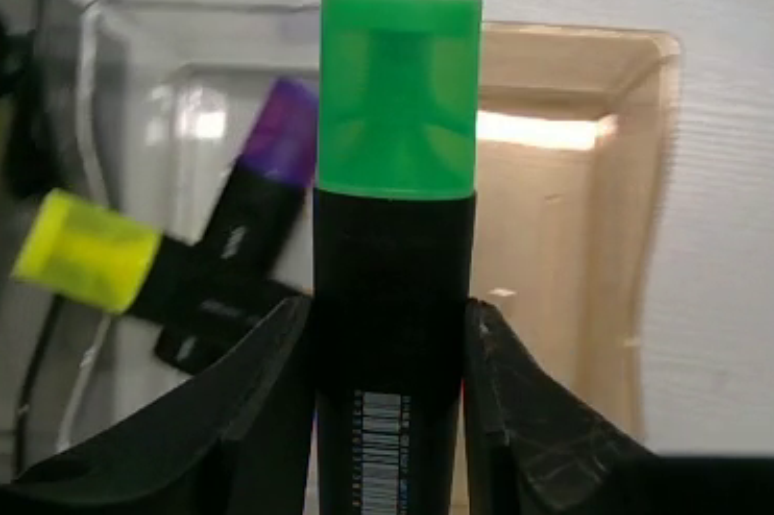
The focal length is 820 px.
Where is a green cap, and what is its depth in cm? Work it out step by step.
Location: (397, 96)
Edges: (320, 94), (476, 100)
Size in the image = √((476 - 320)² + (100 - 94)²) = 156 px
True size ≈ 2.4 cm
Distance = focal length × true size / size in the image = 820 × 2.4 / 156 = 12.6 cm
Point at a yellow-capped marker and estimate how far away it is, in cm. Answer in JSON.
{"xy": [82, 244], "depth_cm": 22.9}
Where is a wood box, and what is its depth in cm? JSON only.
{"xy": [606, 201], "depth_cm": 28.1}
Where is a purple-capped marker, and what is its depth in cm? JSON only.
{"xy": [270, 140], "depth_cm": 27.1}
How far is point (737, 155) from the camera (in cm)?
27.9
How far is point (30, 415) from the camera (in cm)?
22.8
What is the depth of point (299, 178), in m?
0.273
